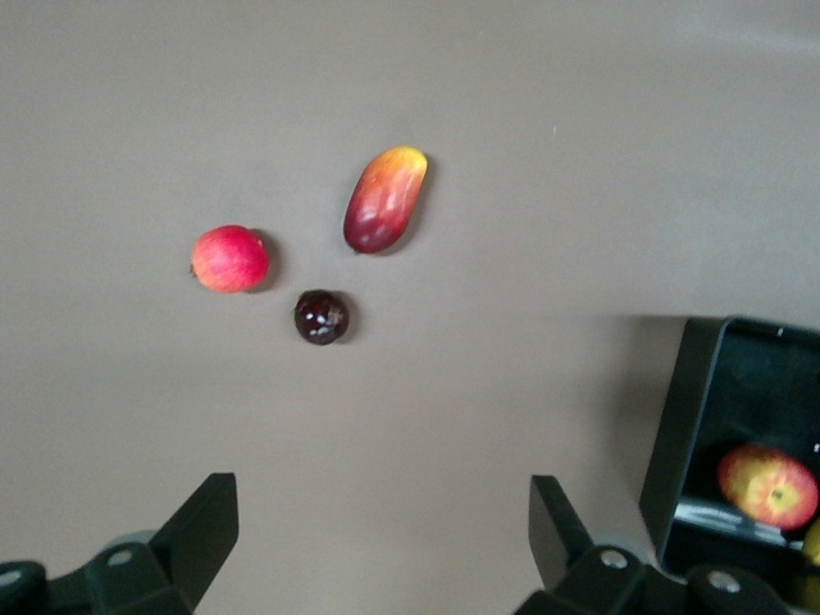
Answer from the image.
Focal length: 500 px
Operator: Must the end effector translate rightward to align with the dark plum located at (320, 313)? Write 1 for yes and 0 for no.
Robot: 0
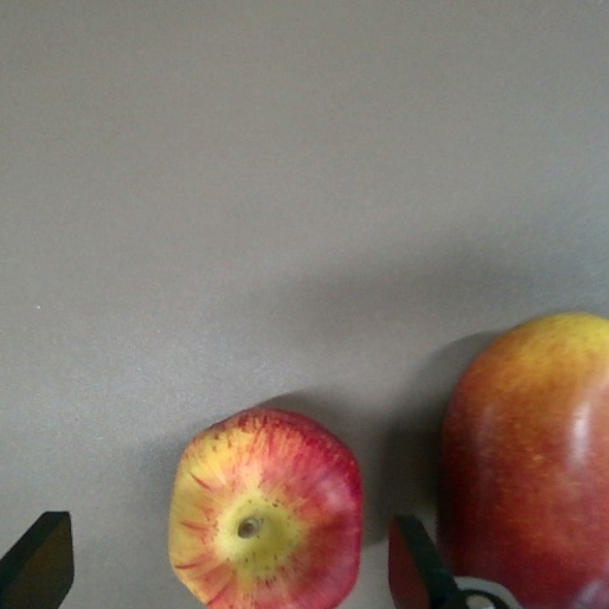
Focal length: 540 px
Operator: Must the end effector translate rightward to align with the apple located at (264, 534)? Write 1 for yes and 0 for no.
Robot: 1
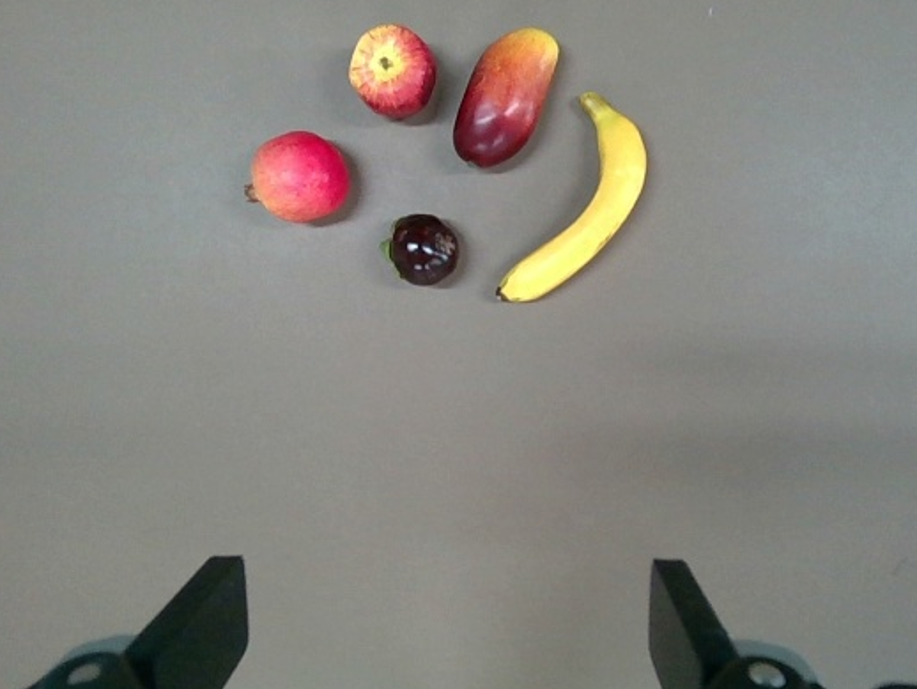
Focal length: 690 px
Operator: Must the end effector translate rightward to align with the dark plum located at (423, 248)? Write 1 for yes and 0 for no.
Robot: 0
